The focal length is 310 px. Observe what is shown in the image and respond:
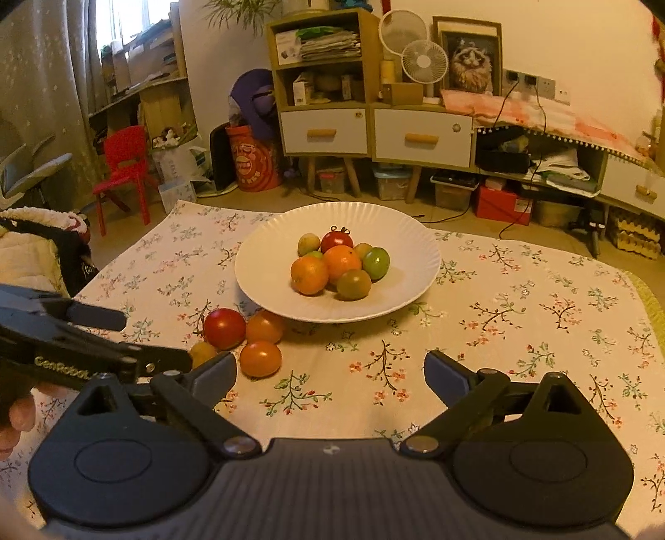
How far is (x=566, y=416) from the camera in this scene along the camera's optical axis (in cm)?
5.3

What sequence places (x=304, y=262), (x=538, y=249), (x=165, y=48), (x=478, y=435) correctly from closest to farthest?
(x=478, y=435), (x=304, y=262), (x=538, y=249), (x=165, y=48)

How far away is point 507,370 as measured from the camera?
0.22 m

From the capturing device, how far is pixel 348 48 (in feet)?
2.81

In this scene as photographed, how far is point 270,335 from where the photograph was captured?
0.26 meters

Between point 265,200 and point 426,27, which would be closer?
point 426,27

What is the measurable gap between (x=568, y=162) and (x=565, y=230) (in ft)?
0.93

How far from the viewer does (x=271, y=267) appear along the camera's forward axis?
323mm

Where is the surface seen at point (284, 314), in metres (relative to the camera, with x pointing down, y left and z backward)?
(0.025, 0.036, -0.241)

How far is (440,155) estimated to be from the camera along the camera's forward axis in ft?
3.27

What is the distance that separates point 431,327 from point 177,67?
1985 mm

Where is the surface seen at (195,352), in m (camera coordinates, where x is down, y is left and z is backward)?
(0.060, 0.116, -0.245)

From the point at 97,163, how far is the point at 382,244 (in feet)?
7.68

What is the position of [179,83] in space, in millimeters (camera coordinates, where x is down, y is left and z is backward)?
(-1213, 911, -1428)

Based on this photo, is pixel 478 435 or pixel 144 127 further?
pixel 144 127

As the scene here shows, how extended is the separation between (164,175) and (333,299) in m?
1.59

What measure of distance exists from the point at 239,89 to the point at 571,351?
1.42 metres

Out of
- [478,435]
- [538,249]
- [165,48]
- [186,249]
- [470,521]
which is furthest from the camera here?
[165,48]

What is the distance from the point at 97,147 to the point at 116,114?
0.33 meters

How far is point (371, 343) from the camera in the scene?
25.9 cm

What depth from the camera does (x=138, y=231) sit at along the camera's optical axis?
1.27 metres

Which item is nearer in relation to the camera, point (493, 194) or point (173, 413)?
point (173, 413)

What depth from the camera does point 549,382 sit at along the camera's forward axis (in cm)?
7.1
